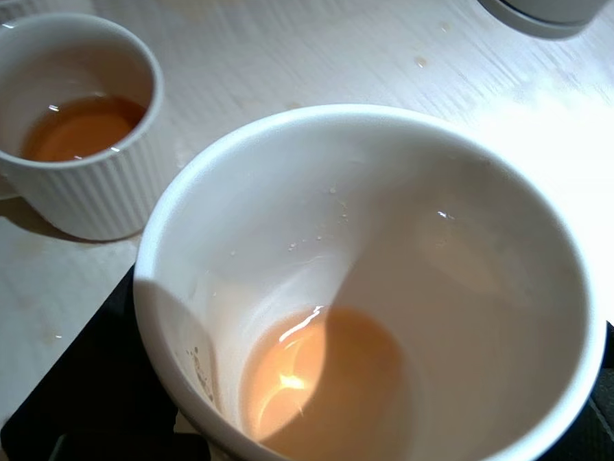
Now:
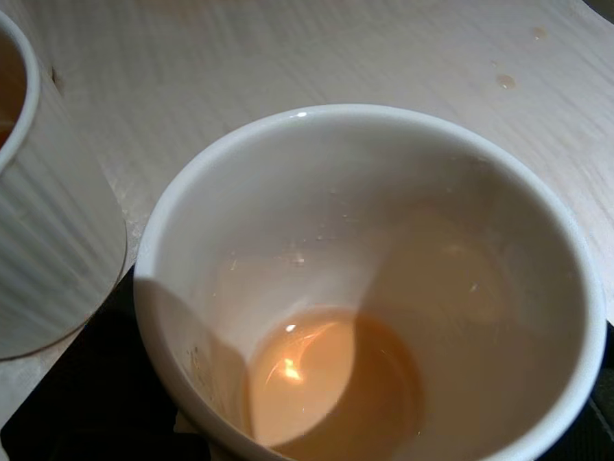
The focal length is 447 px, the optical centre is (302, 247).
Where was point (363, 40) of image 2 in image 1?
[323, 31]
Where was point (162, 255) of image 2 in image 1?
on the gripper
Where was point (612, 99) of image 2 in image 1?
[492, 74]
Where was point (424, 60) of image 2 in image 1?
[365, 46]
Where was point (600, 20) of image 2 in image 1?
[489, 16]
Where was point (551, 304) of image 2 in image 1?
on the gripper
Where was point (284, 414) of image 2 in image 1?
hidden
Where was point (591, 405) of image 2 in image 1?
on the gripper
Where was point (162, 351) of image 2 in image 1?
on the gripper
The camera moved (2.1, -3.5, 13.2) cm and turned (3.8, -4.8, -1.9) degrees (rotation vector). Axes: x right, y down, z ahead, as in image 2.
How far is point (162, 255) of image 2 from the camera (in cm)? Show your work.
Same point in image 1: it moves with the camera, so can't triangulate
Estimated depth: about 9.1 cm
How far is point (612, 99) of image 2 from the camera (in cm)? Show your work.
Same point in image 1: (492, 74)
Lens distortion: small
Corrected for the turn = (492, 74) rotated by (-3.8, 4.8, 1.9) degrees = (538, 108)
Disparity in x = 538 - 612 = -74 px
Pixels from centre = 538 - 302 = 236 px
Depth = (focal length * move right - pixels from centre * move ahead) / disparity = (447 * 2.1 - 236 * 13.2) / (-74) = (938.7 - 3115.2) / (-74) = -2176.5 / (-74) = 29.4 cm
